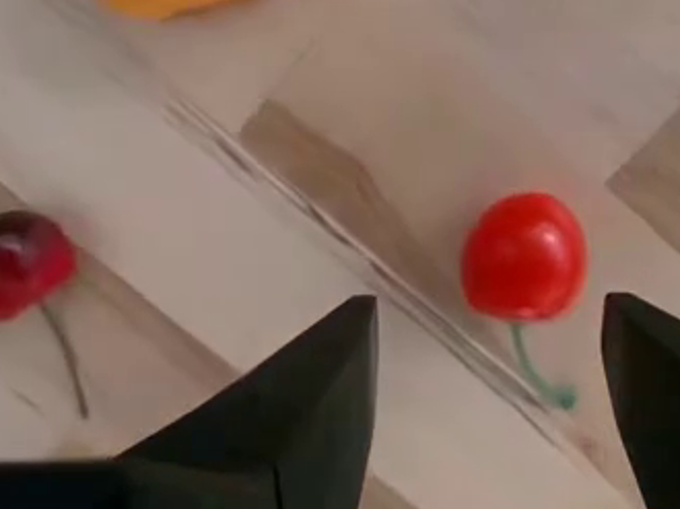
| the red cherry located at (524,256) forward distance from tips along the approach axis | 15 millimeters |
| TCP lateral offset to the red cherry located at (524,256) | right 5 millimeters |
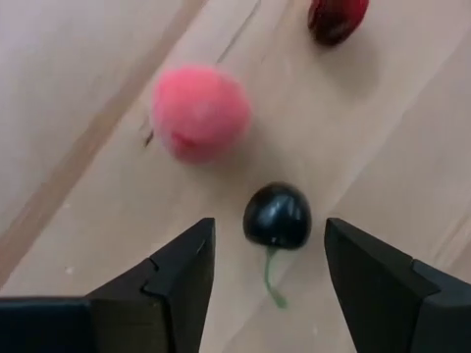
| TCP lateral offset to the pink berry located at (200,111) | left 24 millimeters |
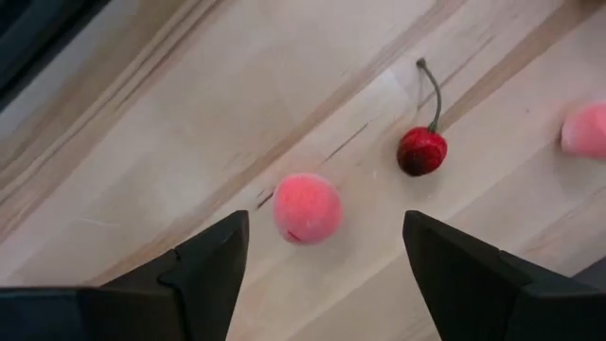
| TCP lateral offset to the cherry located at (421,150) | right 43 millimeters |
